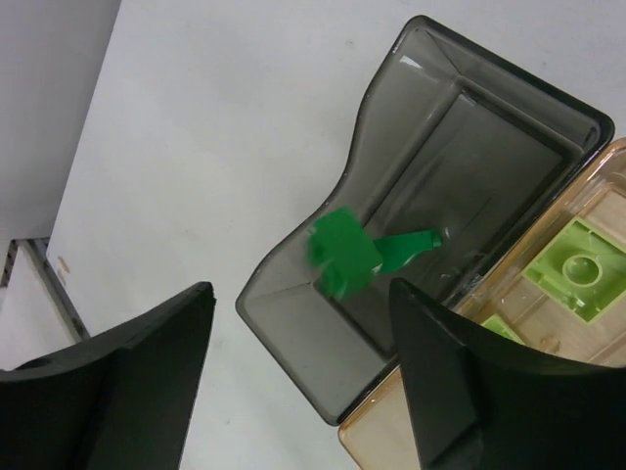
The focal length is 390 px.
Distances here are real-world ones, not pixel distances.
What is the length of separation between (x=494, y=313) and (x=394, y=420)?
98mm

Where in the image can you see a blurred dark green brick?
(342, 253)

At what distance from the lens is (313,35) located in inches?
9.36

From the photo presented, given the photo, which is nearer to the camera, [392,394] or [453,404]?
[453,404]

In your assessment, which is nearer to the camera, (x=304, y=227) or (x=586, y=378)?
(x=586, y=378)

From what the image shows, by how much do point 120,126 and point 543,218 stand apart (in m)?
0.371

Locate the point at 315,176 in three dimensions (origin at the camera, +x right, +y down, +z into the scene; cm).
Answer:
(0.0, -3.9, 24.5)

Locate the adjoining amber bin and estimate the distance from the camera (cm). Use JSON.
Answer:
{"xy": [381, 429], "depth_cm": 23.2}

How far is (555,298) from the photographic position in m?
0.154

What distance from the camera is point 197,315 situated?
12.9 cm

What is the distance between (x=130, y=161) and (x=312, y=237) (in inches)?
9.92

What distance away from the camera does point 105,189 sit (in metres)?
0.391

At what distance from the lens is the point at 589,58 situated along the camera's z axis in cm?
16.1

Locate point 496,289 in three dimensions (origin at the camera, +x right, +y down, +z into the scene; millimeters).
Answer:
(85, 24, 181)

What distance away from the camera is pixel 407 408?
0.727ft

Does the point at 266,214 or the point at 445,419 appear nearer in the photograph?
the point at 445,419

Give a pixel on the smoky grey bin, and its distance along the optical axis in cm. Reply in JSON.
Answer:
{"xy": [323, 357], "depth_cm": 20.5}

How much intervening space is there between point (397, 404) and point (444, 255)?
0.093 m

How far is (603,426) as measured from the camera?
4.4 centimetres

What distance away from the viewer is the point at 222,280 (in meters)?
0.302
